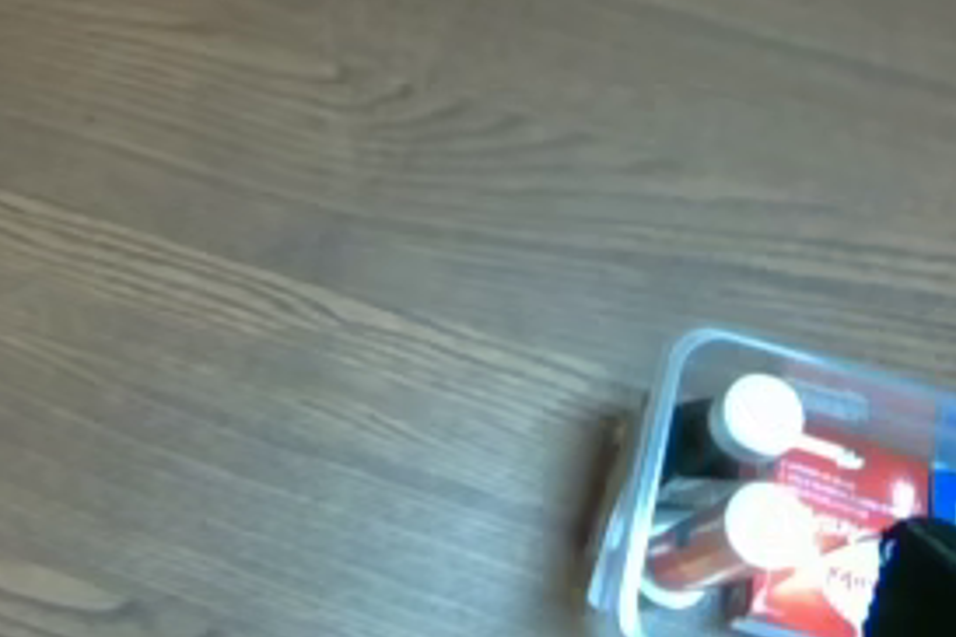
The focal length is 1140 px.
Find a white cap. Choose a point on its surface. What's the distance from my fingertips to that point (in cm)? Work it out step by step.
Where the fingertips would meet: at (312, 560), depth: about 9.5 cm
White cap: at (758, 414), depth: about 42.2 cm
Ahead = object depth - fingertip depth = 42.2 - 9.5 = 32.7 cm
Right of the fingertips: about 16.2 cm
Down from the fingertips: about 6.2 cm
Distance = sqrt(ahead^2 + right^2 + down^2) = sqrt(32.7^2 + 16.2^2 + 6.2^2) = 37.0 cm
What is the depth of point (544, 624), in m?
0.496
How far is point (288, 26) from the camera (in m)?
0.619
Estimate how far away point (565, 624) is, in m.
0.496
